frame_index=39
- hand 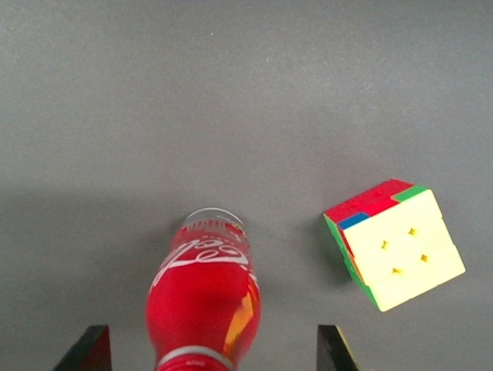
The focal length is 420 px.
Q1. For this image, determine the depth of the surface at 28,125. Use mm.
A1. approx. 267 millimeters

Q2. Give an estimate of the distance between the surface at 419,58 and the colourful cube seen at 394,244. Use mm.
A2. approx. 128 millimeters

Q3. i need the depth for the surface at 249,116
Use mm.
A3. approx. 277 millimeters

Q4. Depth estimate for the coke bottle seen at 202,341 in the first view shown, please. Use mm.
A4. approx. 139 millimeters

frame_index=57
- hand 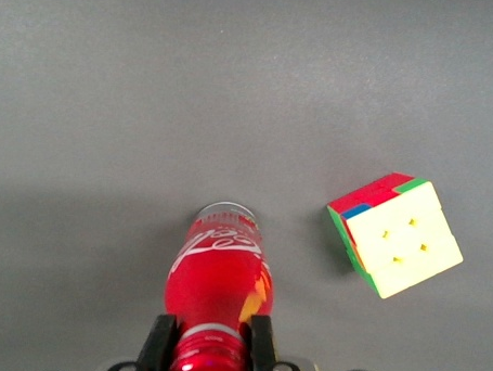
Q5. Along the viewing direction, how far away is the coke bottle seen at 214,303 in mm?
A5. approx. 148 millimeters

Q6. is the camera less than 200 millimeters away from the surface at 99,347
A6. no

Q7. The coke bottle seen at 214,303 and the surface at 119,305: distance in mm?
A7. approx. 176 millimeters

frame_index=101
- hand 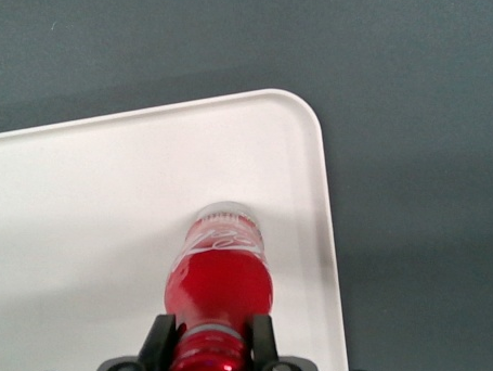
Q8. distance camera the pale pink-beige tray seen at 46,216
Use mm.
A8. approx. 294 millimeters

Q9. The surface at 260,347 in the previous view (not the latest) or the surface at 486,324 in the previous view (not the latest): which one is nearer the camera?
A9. the surface at 260,347 in the previous view (not the latest)

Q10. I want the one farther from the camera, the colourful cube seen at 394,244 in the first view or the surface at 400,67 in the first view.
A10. the surface at 400,67 in the first view

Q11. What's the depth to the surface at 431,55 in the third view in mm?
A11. approx. 284 millimeters

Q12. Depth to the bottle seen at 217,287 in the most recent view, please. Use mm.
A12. approx. 162 millimeters

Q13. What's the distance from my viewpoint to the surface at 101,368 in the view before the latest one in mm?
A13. approx. 297 millimeters

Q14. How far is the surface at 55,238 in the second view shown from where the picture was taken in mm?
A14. approx. 289 millimeters

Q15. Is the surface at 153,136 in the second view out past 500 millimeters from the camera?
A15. no

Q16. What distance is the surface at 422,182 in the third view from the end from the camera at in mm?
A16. approx. 291 millimeters

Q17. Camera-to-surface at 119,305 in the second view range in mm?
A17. approx. 298 millimeters

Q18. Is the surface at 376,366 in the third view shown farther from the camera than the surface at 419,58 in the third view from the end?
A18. yes

